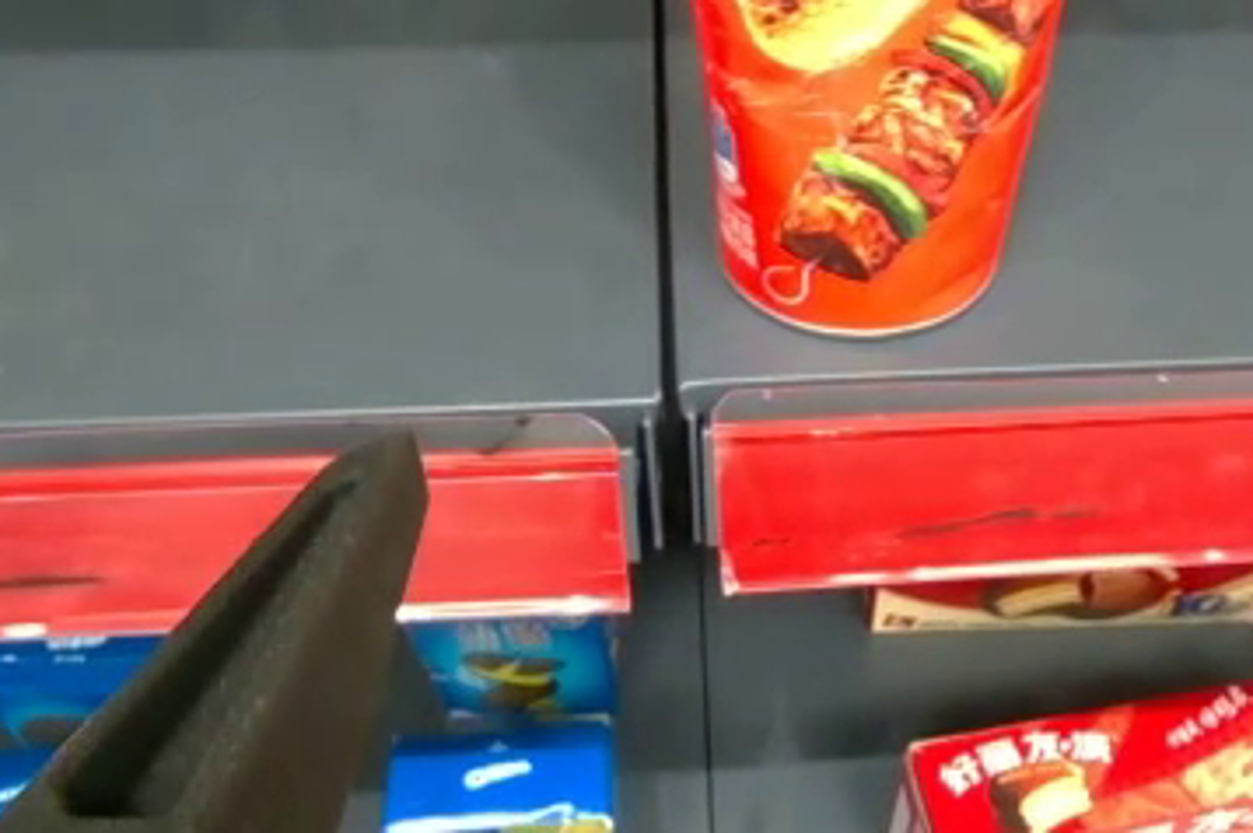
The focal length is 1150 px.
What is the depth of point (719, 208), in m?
0.240
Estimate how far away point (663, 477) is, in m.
0.246
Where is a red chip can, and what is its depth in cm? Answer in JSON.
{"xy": [880, 92], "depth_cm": 19.7}
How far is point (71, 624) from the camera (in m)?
0.240
